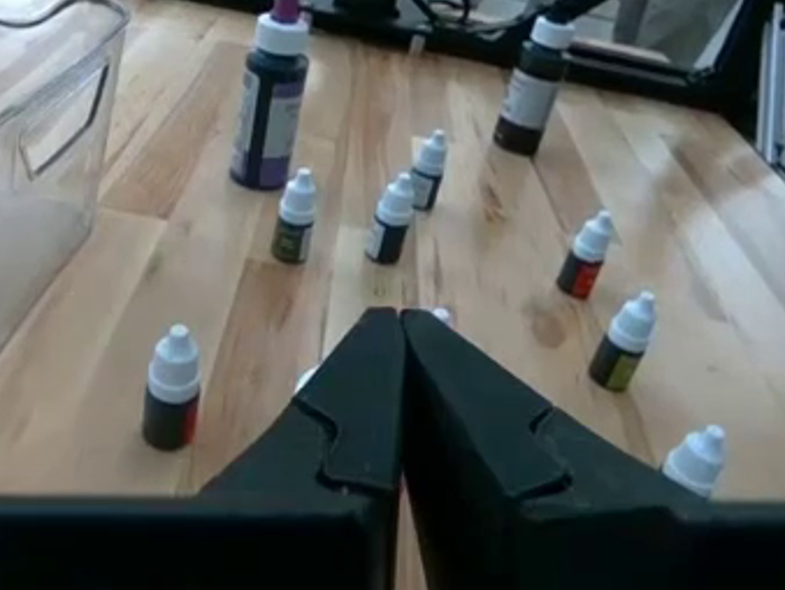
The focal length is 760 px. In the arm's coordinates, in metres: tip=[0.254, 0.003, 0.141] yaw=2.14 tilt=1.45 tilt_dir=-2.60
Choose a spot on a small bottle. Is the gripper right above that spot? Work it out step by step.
Small bottle: at (630, 328)
Going straight down, the gripper lands: below the image
Offset right in the image ≈ 0.136 m
Offset up in the image ≈ 0.181 m
Image right, in the arm's axes = (cos(yaw), sin(yaw)) = (cos(2.14), sin(2.14)) = (-0.539, 0.842)
Image up, in the arm's axes = (-sin(yaw), cos(yaw)) = (-0.842, -0.539)
Move = offset right × image right + offset up × image up = 0.136 × (-0.539, 0.842) + 0.181 × (-0.842, -0.539) = (-0.226, 0.017) m
New position = tip + move = (0.254, 0.003) + (-0.226, 0.017) = (0.028, 0.020) m
Length of the move = √((-0.226)² + 0.017²) = 0.227 m
Lined up (within 0.02 m)? 0.227 ≥ 0.02, so no
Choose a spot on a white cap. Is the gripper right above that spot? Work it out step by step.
White cap: at (177, 351)
Going straight down, the gripper lands: below the image
Offset right in the image ≈ -0.048 m
Offset up in the image ≈ 0.114 m
Image right, in the arm's axes = (cos(yaw), sin(yaw)) = (cos(2.14), sin(2.14)) = (-0.539, 0.842)
Image up, in the arm's axes = (-sin(yaw), cos(yaw)) = (-0.842, -0.539)
Move = offset right × image right + offset up × image up = -0.048 × (-0.539, 0.842) + 0.114 × (-0.842, -0.539) = (-0.070, -0.102) m
New position = tip + move = (0.254, 0.003) + (-0.070, -0.102) = (0.184, -0.099) m
Length of the move = √((-0.070)² + (-0.102)²) = 0.124 m
Lined up (within 0.02 m)? 0.124 ≥ 0.02, so no
